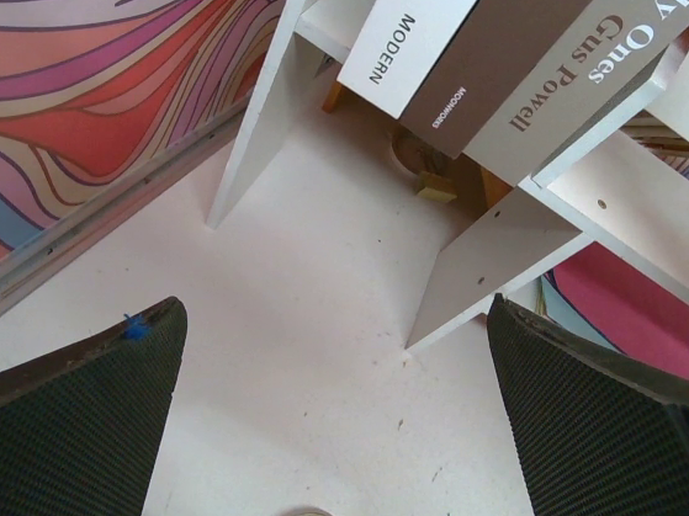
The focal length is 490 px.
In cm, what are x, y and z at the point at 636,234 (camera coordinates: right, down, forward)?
(20.6, -1.7, 33.9)

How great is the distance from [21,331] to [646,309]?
1.907 ft

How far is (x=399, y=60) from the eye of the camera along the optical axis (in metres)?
0.25

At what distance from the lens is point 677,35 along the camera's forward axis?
0.21 m

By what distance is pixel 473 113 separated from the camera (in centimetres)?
25.8

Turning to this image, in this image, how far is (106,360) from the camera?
9.8 centimetres

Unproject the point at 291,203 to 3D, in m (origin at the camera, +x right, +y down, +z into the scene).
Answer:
(-0.060, -0.062, 0.547)

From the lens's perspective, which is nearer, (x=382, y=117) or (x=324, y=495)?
(x=324, y=495)

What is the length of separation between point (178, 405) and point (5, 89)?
260 millimetres

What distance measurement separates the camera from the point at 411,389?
0.49m

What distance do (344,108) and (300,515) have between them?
50.1 cm

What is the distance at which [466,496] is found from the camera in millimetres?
459

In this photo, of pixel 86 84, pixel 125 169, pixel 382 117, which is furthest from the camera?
pixel 382 117

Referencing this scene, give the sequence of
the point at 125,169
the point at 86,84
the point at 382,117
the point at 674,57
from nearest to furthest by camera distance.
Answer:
the point at 674,57
the point at 86,84
the point at 125,169
the point at 382,117

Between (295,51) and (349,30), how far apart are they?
0.05 meters

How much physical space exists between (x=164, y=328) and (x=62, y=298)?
1.061 ft

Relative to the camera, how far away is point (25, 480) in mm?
73

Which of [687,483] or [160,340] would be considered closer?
[687,483]

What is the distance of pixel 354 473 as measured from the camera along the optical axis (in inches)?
16.75

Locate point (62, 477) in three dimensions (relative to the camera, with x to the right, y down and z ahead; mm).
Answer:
(-49, 38, 83)

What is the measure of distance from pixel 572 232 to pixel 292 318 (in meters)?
0.26

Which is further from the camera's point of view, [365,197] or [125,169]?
[365,197]

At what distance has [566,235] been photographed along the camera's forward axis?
13.79 inches
